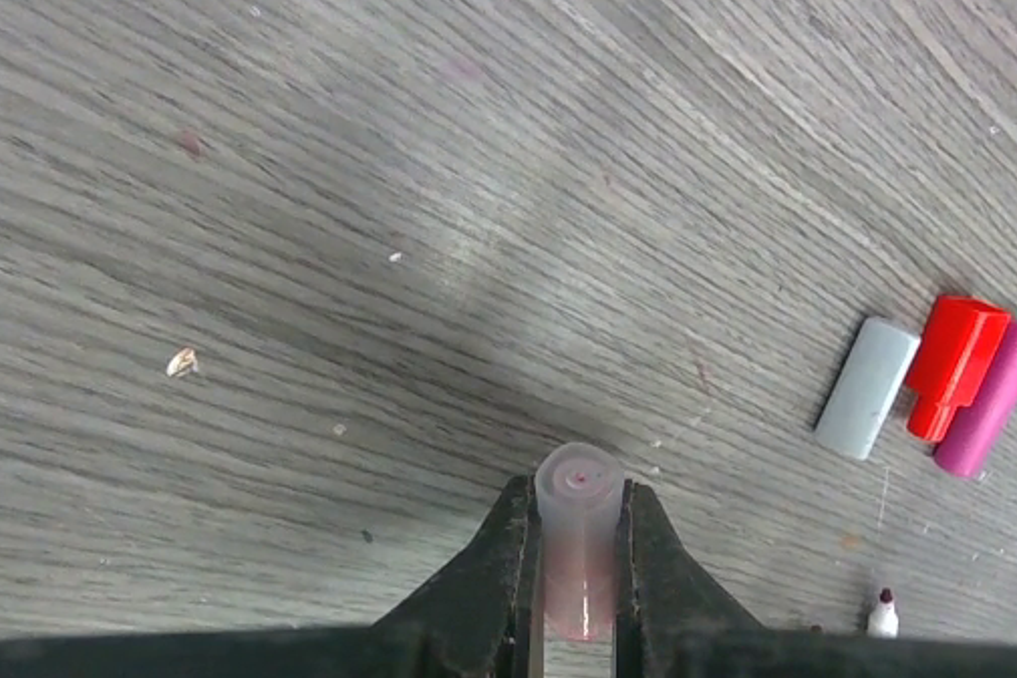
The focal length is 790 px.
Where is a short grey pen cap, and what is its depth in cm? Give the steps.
Position in the image: (868, 385)
Edges: (837, 452), (894, 325)
Size in pixels = sqrt((894 - 837)**2 + (452 - 325)**2) = 139 px
Real size ~ 3.1 cm
Depth = focal length * real size / size in pixels = 790 * 3.1 / 139 = 17.6 cm
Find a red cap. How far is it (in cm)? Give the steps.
Position in the image: (967, 328)
Edges: (919, 434), (977, 299)
Size in pixels = sqrt((977 - 919)**2 + (434 - 299)**2) = 147 px
Real size ~ 3.4 cm
Depth = focal length * real size / size in pixels = 790 * 3.4 / 147 = 18.3 cm
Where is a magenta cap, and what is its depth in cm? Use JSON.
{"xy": [979, 423], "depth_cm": 19.8}
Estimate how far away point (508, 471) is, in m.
0.150
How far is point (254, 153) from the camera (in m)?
0.106
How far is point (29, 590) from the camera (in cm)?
11.9
